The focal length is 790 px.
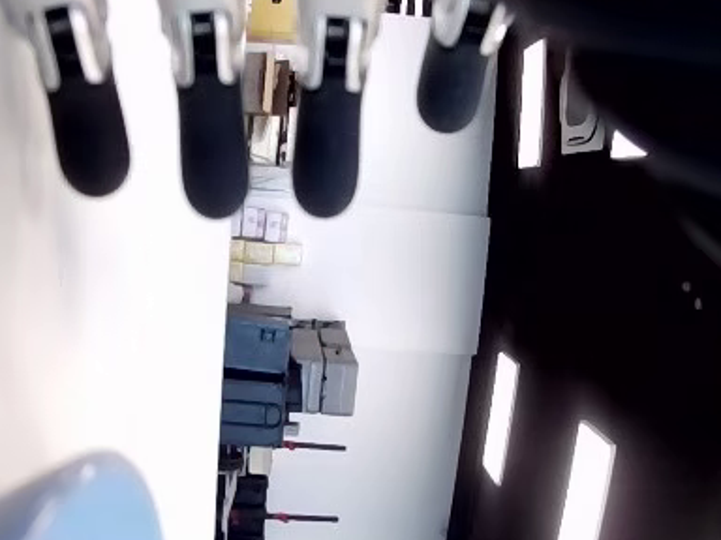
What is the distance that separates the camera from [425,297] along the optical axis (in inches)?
175.68

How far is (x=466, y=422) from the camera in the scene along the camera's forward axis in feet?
15.604

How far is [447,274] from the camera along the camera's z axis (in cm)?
443.1

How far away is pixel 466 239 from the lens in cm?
437.6
